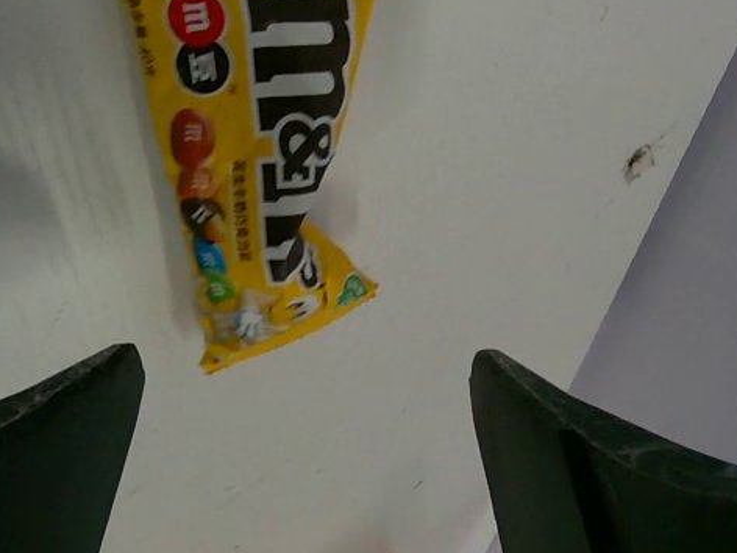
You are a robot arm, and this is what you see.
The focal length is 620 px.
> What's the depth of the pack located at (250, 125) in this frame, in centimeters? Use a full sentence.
The depth of the pack located at (250, 125) is 14.8 cm.
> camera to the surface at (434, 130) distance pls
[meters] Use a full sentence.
The range from the camera to the surface at (434, 130) is 0.231 m.
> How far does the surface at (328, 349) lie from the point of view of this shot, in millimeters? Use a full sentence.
From the viewpoint of this photo, the surface at (328, 349) is 275 mm away.
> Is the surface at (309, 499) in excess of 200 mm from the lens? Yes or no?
Yes
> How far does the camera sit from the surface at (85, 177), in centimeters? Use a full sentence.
The camera is separated from the surface at (85, 177) by 15.5 cm.
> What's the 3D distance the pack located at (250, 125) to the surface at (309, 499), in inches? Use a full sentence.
Between the pack located at (250, 125) and the surface at (309, 499), the distance is 10.7 in.
